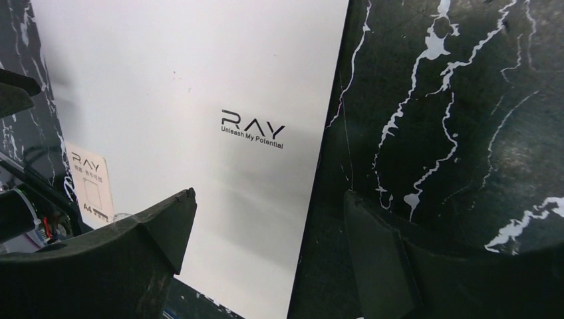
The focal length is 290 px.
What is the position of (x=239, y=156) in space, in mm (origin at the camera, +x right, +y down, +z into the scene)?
(-26, -4, 175)

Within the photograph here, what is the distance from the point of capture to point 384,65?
4.90 inches

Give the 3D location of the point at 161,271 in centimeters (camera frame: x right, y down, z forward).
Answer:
(-4.5, 4.1, 10.7)

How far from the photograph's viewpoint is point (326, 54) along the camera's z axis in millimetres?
133

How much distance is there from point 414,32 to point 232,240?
0.553 ft

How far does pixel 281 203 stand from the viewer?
0.581 feet

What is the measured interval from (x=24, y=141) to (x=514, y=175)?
48.8 cm

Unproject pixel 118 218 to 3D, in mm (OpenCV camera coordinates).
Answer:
(-149, 51, 260)

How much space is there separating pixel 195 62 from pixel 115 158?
0.403ft

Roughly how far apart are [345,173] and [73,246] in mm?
118

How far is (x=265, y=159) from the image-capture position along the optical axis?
16.9cm

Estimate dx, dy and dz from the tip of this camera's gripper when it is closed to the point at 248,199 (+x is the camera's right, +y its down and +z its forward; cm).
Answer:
(-1.4, 0.6, 3.9)

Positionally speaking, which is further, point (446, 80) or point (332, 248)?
point (332, 248)

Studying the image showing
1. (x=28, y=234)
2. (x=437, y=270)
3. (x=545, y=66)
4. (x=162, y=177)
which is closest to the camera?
(x=437, y=270)

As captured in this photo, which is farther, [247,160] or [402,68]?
[247,160]

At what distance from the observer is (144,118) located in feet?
0.658

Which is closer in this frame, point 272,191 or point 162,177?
point 272,191

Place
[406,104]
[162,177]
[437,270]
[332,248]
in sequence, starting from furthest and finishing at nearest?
[162,177] > [332,248] > [406,104] > [437,270]

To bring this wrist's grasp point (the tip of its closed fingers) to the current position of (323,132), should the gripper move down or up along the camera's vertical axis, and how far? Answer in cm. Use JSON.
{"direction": "up", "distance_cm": 3.3}

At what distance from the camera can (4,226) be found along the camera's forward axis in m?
0.363

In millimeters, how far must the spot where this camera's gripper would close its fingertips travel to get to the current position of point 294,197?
26

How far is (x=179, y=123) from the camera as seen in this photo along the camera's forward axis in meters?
0.186

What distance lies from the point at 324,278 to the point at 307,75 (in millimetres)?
126

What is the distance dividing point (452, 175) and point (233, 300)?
0.602 ft

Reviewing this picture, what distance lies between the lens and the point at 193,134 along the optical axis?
0.604 feet

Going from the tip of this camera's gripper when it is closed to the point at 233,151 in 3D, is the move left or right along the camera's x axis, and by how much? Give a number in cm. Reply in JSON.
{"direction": "left", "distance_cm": 2.2}

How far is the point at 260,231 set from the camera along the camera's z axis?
0.194 metres
